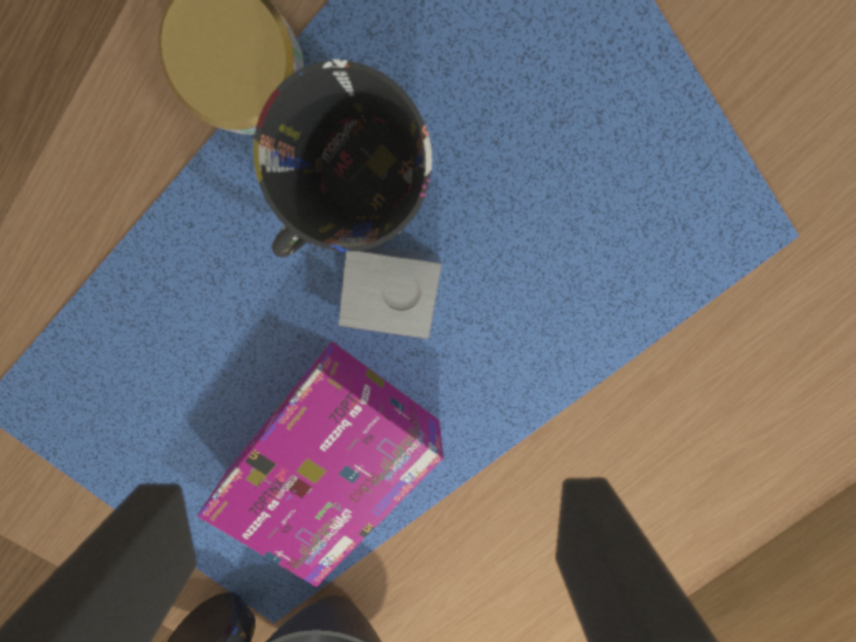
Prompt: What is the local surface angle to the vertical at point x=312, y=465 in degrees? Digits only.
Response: 90

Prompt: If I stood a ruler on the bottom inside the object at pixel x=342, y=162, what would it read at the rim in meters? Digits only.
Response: 0.109

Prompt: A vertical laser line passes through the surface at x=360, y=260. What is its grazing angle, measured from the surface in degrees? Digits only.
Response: 89

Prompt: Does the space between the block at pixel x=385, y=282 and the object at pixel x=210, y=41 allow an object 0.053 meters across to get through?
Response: Yes.

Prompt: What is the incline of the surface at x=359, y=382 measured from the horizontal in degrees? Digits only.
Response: 90

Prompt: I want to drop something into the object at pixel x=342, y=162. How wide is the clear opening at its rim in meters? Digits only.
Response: 0.083

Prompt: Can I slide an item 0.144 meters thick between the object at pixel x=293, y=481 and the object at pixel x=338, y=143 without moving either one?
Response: No.

